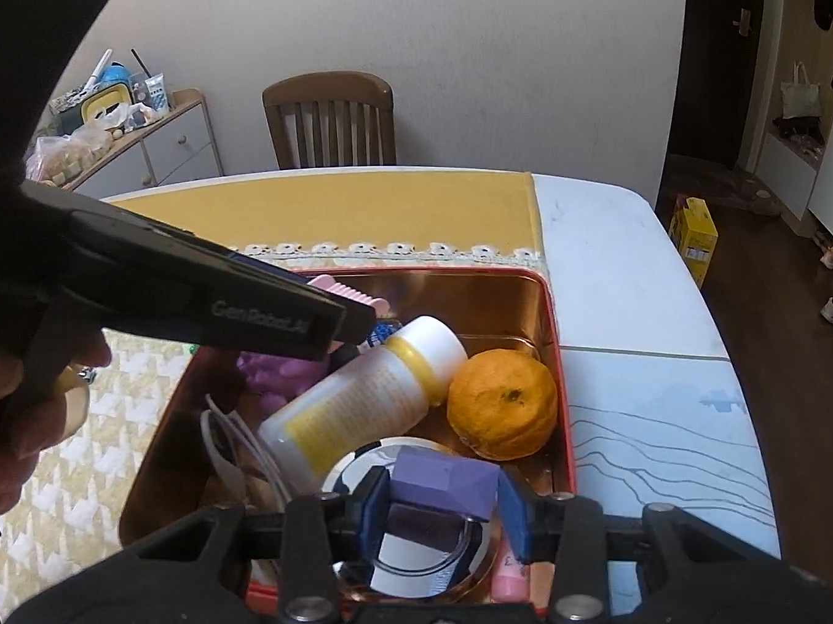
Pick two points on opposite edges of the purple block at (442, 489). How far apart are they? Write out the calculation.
True span ~ 1.8 cm
Edge pixels: (438, 509), (450, 455)
Span in the image = sqrt((450 - 438)**2 + (509 - 455)**2) = 55 px
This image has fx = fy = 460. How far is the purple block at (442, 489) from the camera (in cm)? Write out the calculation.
Depth = focal length * true span / span in the image = 460 * 1.8 / 55 = 15.1 cm
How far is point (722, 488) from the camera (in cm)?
21.9
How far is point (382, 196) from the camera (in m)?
0.449
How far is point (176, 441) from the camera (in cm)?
19.6
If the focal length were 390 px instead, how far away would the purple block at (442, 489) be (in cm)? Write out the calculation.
Depth = focal length * true span / span in the image = 390 * 1.8 / 55 = 12.8 cm
